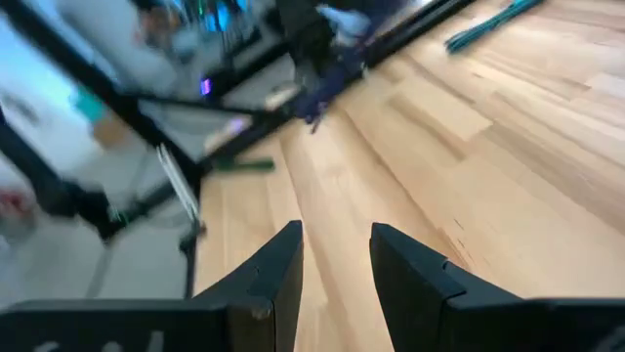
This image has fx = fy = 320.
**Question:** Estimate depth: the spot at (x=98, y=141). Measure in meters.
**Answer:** 4.669 meters

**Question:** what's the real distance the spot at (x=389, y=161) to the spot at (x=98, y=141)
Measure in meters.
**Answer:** 5.380 meters

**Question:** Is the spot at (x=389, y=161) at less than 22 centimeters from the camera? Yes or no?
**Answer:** No

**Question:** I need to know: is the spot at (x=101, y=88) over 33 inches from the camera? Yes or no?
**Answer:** No

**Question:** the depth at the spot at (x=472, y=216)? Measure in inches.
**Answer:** 12.8 inches

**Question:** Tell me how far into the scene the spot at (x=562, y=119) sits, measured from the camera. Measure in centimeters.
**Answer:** 34.5 centimeters

